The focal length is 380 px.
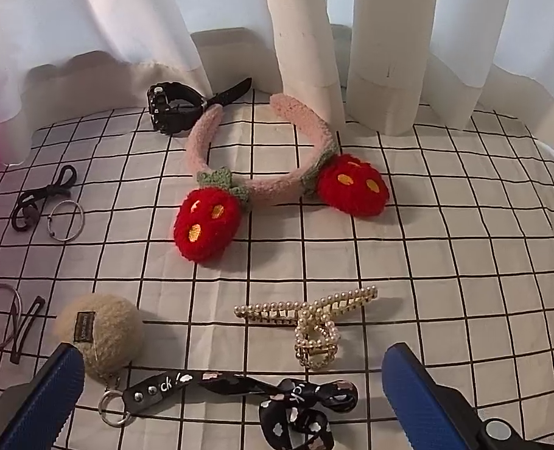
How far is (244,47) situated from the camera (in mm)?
405

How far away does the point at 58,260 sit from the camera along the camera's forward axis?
319mm

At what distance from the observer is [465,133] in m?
0.416

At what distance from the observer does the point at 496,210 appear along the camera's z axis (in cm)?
35.1

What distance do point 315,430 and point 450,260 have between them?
0.631 ft

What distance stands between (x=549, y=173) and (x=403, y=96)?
0.230 m

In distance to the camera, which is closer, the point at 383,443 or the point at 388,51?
the point at 383,443

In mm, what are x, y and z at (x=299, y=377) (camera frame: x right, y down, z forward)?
(18, 114, 264)

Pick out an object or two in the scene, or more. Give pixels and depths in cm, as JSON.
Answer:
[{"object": "black ribbon strap", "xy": [219, 383], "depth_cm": 24.9}, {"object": "strawberry headband", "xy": [284, 182], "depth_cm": 32.9}, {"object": "black watch", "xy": [175, 104], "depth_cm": 39.9}, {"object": "fluffy beige keychain", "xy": [101, 328], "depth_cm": 24.2}, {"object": "checked cloth", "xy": [474, 264], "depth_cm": 31.6}]

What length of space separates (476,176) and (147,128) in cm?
38.7

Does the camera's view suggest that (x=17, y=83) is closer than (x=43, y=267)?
No

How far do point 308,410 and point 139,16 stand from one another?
1.231ft

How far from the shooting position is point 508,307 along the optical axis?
292mm

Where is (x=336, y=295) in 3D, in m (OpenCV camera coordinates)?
(0.045, 0.052, 0.272)

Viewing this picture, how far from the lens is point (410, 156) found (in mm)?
391

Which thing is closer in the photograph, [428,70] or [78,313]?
[78,313]

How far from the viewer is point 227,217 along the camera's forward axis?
306 mm

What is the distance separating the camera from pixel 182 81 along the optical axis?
1.286 feet
